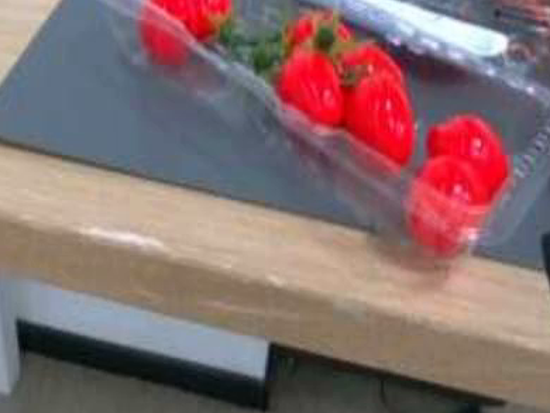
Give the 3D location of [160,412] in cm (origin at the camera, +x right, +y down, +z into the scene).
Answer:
(-18.9, 25.7, 111.2)

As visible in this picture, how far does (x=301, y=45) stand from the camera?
0.29 meters

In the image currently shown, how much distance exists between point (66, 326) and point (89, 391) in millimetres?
90

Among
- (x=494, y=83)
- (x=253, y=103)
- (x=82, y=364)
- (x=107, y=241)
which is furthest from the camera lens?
(x=82, y=364)

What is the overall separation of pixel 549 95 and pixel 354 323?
0.384ft

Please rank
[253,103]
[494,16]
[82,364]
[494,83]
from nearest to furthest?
[253,103] → [494,83] → [494,16] → [82,364]

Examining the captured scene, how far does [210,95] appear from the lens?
280 millimetres

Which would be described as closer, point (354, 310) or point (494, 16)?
point (354, 310)

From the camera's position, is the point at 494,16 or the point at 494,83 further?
the point at 494,16

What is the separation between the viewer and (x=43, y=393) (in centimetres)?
109.0

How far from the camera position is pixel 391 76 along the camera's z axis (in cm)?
30.1

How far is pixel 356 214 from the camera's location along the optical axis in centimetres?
25.9

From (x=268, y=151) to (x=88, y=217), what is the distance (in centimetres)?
8.0

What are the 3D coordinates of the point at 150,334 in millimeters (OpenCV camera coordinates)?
(-208, 163, 1125)

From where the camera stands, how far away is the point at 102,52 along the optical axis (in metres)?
0.32

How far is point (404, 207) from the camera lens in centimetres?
23.9

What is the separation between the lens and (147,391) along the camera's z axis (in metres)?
1.14

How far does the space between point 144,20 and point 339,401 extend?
98.5 cm

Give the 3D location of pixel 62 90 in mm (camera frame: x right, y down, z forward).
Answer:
(-93, -38, 294)

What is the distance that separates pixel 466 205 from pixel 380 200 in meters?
0.03

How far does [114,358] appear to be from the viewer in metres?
1.14

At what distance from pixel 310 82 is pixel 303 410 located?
94.6 cm

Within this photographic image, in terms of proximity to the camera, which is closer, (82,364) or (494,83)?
(494,83)
